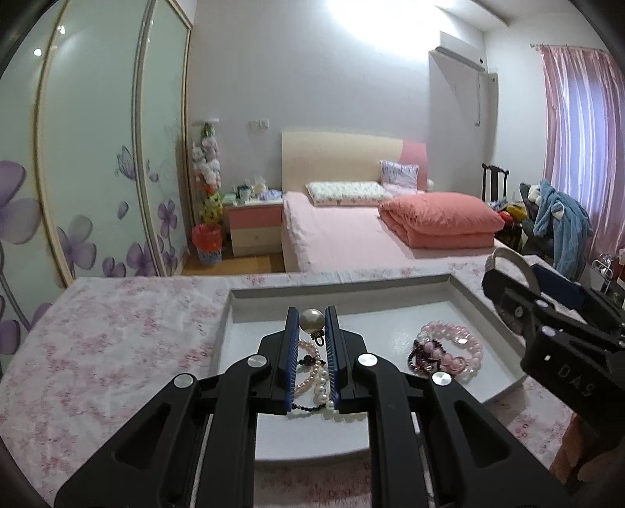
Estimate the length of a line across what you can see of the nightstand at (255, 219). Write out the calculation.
Real span: about 46.9 cm
Edge pixels: (254, 199), (259, 254)
Span in the image = sqrt((259 - 254)^2 + (254 - 199)^2) = 55 px
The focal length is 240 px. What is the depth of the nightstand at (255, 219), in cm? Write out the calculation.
Distance from the camera = focal length * real span / span in the image = 240 * 46.9 / 55 = 204.7 cm
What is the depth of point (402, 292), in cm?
32.4
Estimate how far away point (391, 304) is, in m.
0.317
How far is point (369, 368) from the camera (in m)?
0.070
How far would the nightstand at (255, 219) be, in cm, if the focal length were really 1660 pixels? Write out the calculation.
Distance from the camera = focal length * real span / span in the image = 1660 * 46.9 / 55 = 1415.5 cm
